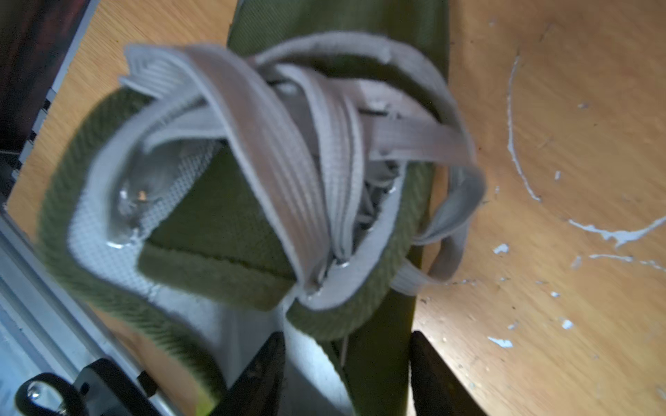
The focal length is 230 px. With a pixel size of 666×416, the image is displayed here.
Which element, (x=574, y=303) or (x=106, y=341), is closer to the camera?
(x=574, y=303)

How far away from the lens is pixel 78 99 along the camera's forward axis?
169mm

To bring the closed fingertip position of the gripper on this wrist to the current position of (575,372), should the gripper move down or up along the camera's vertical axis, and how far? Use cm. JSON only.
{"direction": "down", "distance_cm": 2.6}

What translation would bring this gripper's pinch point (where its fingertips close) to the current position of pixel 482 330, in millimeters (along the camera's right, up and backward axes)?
(76, -10, -28)

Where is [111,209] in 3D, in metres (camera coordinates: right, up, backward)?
(-0.059, 0.000, -0.060)

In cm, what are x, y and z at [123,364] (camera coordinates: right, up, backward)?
(-16.1, -10.8, -17.3)

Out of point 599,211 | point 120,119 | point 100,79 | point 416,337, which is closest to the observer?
point 120,119

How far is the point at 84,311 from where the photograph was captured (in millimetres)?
179

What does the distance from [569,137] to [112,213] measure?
177 millimetres

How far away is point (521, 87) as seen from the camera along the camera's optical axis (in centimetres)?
11.1

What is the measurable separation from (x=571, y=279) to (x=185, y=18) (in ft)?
0.843

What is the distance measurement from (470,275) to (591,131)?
0.272ft

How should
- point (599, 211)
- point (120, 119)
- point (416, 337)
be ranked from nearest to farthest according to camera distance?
point (120, 119), point (416, 337), point (599, 211)

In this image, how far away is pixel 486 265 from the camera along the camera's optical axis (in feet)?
0.395

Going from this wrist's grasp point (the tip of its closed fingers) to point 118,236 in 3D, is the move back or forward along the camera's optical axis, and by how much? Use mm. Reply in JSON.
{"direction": "back", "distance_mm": 33}

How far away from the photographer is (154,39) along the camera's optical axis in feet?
0.499

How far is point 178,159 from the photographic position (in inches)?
2.48

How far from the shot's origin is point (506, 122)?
0.114 metres

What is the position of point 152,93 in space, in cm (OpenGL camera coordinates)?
(-4.9, 2.9, -6.1)

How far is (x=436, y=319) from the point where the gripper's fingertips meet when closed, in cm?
6.2

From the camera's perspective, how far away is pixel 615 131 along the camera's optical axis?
106 mm

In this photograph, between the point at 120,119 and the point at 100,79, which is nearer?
the point at 120,119

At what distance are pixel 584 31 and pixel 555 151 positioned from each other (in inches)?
2.00

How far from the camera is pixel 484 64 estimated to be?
113 mm

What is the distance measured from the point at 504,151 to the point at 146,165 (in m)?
0.143

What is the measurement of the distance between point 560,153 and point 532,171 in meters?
0.014

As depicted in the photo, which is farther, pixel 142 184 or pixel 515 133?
pixel 515 133
